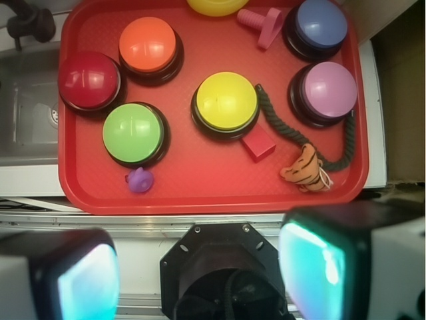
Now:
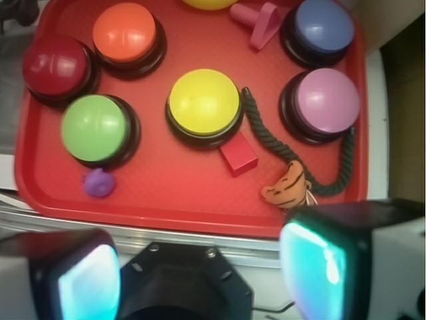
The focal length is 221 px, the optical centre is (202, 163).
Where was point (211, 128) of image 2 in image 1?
[234, 123]
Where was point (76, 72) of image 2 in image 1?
[108, 84]
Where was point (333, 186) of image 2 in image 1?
[340, 162]
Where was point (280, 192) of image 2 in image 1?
[298, 171]
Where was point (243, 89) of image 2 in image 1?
[256, 85]
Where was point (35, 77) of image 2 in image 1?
[70, 92]
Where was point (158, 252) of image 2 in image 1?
[200, 233]
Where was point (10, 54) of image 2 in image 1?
[34, 71]
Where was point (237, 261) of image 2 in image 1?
[267, 232]
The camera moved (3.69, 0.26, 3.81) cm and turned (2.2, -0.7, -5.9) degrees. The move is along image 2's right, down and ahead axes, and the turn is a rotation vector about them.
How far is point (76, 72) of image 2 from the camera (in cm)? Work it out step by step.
In image 1: (108, 84)
Lens distortion: too large to triangulate
Depth by eye ≈ 23.2 cm
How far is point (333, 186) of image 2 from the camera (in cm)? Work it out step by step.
In image 1: (340, 162)
Lens distortion: too large to triangulate
Depth by eye ≈ 24.5 cm
